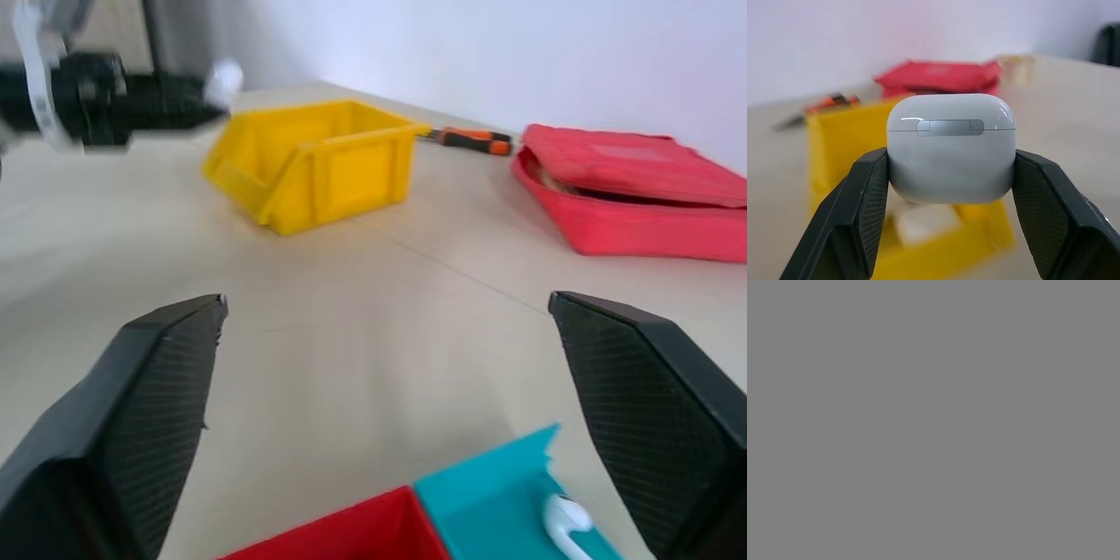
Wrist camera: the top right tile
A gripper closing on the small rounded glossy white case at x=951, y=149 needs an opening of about 5.1 cm.
